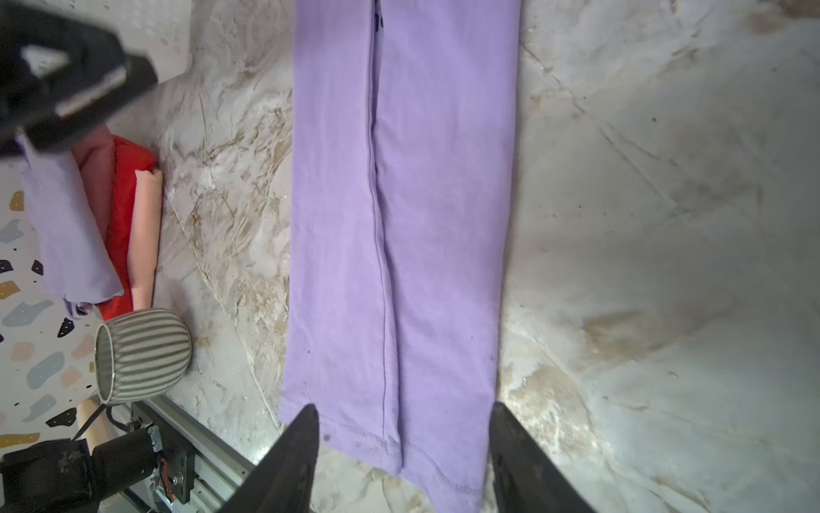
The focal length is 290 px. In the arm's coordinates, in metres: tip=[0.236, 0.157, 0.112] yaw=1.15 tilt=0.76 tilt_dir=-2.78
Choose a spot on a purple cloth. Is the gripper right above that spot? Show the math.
Purple cloth: at (405, 120)
Spot straight below the gripper: (487, 348)
Gap right in the picture ≈ -0.053 m
Gap up in the picture ≈ 0.144 m
Picture right, in the arm's axes = (cos(yaw), sin(yaw)) = (cos(1.15), sin(1.15)) = (0.408, 0.913)
Picture up, in the arm's axes = (-sin(yaw), cos(yaw)) = (-0.913, 0.408)
Move = gap right × picture right + gap up × picture up = -0.053 × (0.408, 0.913) + 0.144 × (-0.913, 0.408) = (-0.153, 0.010) m
New position = tip + move = (0.236, 0.157) + (-0.153, 0.010) = (0.083, 0.167) m
Length of the move = √((-0.153)² + 0.010²) = 0.153 m
Lined up (within 0.02 m)? 0.153 ≥ 0.02, so no
